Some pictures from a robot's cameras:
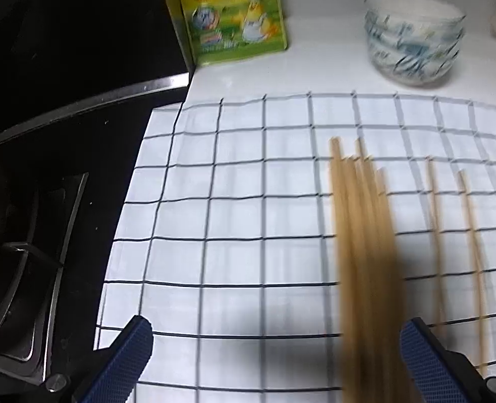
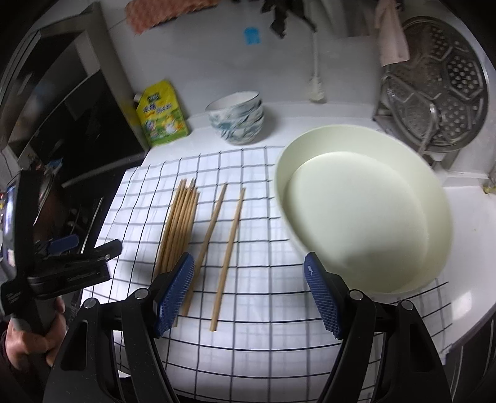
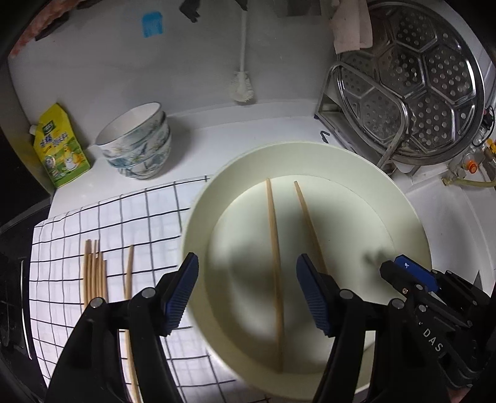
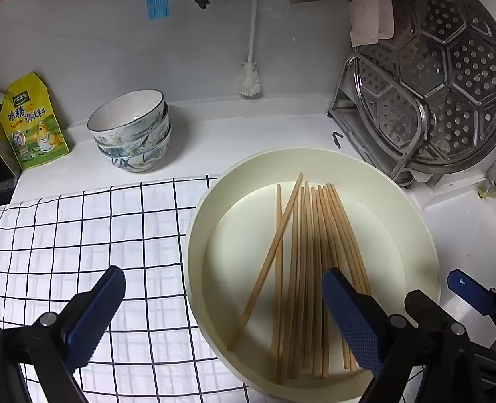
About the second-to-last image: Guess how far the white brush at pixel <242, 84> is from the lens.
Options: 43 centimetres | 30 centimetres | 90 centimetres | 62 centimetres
30 centimetres

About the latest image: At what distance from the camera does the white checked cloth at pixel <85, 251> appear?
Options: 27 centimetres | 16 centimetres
27 centimetres

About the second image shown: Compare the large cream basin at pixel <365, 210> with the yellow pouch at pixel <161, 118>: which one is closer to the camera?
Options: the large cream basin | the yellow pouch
the large cream basin

